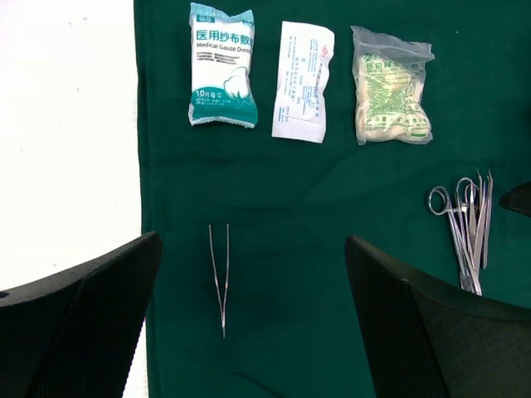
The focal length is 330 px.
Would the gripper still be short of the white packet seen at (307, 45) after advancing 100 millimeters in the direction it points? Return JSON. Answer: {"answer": true}
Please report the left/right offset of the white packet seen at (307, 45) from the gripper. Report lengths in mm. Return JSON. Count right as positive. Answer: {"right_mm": 45}
